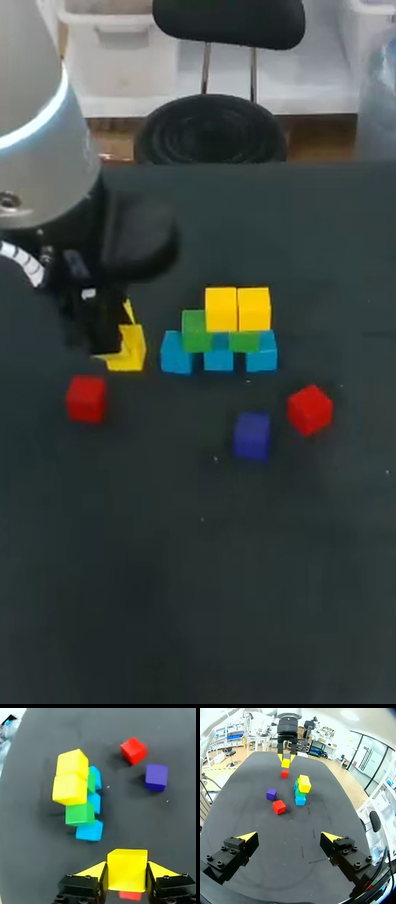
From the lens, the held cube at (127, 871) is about 0.095 meters away.
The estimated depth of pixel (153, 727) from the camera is 0.238 meters.
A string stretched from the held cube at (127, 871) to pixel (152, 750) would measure 0.214 meters.
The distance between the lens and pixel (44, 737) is 0.338 meters.
